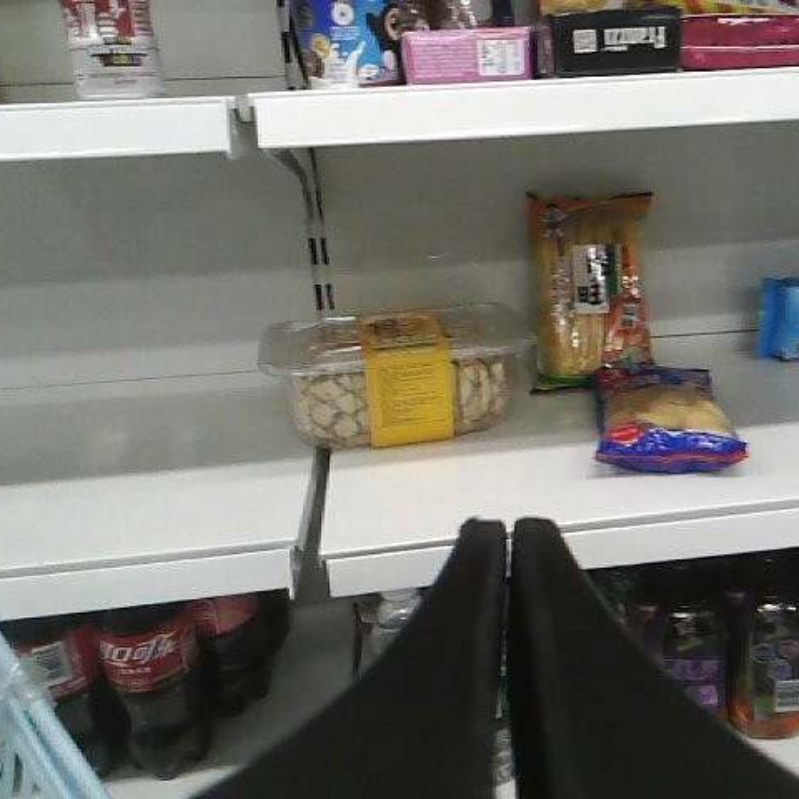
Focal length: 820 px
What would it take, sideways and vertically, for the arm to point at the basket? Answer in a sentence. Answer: The planar move that aligns the end effector with the basket is 19.8 cm left and 20.0 cm down.
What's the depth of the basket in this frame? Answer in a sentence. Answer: The z-distance from the camera to the basket is 34.2 cm.
